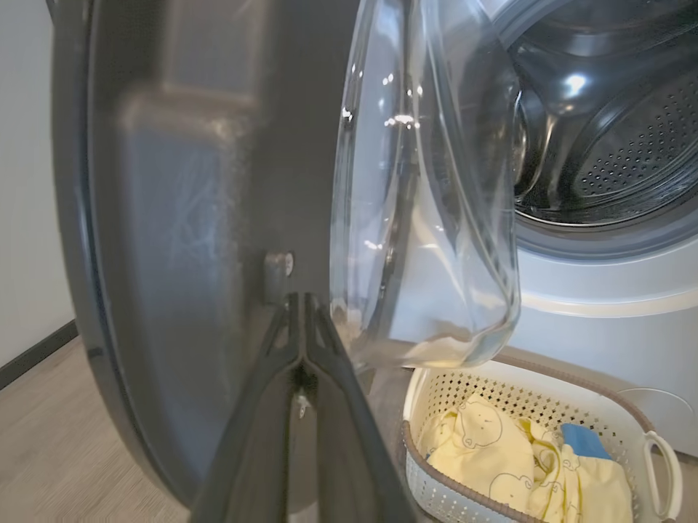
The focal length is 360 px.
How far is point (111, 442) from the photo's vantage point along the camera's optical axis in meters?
0.61

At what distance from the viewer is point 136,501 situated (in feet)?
1.75

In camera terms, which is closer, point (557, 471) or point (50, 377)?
point (557, 471)

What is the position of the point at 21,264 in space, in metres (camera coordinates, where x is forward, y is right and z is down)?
(0.654, -0.680, 0.008)

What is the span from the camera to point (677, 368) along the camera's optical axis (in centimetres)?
51.1

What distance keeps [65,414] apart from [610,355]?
96.8 cm

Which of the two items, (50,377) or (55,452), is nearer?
(55,452)

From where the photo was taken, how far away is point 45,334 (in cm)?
72.7

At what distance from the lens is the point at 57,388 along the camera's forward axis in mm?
707

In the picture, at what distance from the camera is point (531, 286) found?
54.7 cm

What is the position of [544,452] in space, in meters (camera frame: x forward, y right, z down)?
(0.530, 0.274, 0.269)

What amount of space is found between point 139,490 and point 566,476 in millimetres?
635

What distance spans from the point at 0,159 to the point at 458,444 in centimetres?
95.6

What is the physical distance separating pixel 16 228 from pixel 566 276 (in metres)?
0.98

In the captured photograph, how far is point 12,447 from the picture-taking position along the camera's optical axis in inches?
23.07

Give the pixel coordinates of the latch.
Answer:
(277,273)

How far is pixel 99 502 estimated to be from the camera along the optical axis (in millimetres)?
527

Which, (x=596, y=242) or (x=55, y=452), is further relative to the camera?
(x=55, y=452)
